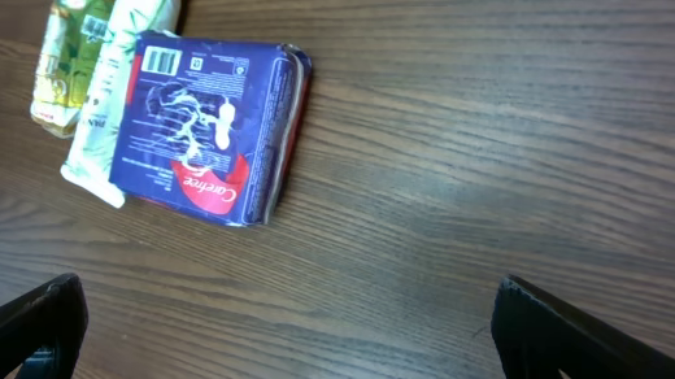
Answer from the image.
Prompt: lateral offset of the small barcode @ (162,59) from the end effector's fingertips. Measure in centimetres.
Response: Left by 9.0cm.

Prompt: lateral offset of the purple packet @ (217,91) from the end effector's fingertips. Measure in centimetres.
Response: Left by 4.7cm.

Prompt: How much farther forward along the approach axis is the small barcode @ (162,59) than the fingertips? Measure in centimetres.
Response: ~22.4cm.

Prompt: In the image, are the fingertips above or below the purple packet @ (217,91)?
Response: Below.

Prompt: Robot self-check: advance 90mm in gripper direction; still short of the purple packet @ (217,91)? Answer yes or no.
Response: Yes.

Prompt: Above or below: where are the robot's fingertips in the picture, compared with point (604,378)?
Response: Above.

